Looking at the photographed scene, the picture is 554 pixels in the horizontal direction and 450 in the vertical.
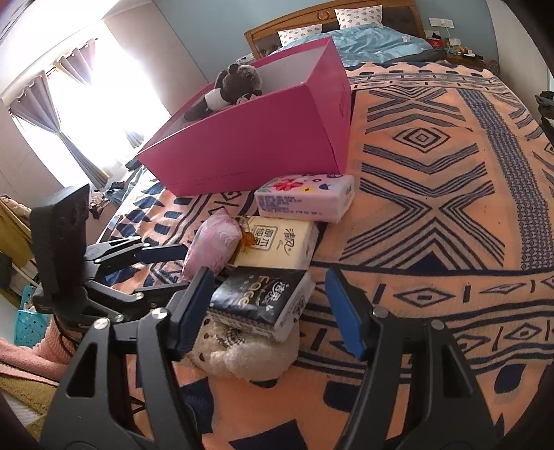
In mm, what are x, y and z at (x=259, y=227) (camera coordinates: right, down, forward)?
(-8, 8, 177)

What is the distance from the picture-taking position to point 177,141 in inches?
8.43

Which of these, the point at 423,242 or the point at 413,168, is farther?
the point at 413,168

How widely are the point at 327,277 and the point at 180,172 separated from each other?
0.243 meters

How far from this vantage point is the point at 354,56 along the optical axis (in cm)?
76.6

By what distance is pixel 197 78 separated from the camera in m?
2.273

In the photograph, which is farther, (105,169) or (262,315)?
(105,169)

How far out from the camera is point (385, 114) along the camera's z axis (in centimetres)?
22.5

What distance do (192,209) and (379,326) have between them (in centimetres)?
28.3

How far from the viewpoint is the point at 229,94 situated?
0.981 feet

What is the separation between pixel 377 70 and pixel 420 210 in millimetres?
366

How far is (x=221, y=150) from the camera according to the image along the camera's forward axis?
8.19 inches

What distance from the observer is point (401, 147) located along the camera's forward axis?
0.183m

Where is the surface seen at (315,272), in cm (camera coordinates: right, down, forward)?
(3.6, 4.2, 15.7)

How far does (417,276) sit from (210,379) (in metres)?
0.176

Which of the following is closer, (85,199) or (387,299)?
(387,299)

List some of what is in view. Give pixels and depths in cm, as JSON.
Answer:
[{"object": "pink box", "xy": [263, 138], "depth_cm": 17.9}, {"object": "black tissue pack", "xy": [263, 301], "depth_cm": 11.3}, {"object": "dark plush bear", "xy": [235, 83], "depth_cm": 28.5}, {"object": "pink patterned drawstring pouch", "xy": [213, 242], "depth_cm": 16.2}, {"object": "floral tissue pack", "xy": [305, 201], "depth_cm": 15.3}, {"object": "cream plush toy", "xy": [249, 357], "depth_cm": 9.4}]

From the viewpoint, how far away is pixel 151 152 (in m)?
0.253
